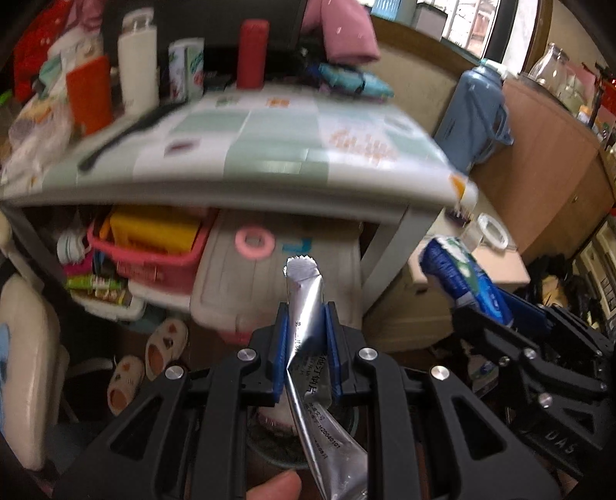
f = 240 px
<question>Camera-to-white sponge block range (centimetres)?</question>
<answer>I can't see the white sponge block here.</answer>
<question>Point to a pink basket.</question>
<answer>(154, 254)</answer>
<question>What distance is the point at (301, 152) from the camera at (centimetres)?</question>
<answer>21.9 cm.</answer>
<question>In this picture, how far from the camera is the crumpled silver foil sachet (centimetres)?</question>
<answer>11.3 cm.</answer>
